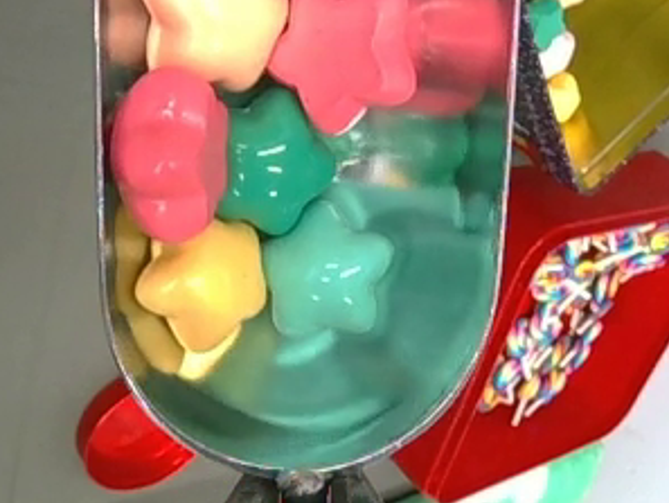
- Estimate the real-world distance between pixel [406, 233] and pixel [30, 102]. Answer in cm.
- ~18.7 cm
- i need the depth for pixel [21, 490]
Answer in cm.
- ~37.0 cm
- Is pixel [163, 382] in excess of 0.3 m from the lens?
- No
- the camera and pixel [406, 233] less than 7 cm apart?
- No
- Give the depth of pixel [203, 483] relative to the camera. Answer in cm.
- ~44.6 cm
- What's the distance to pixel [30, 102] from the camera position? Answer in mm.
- ~283 mm
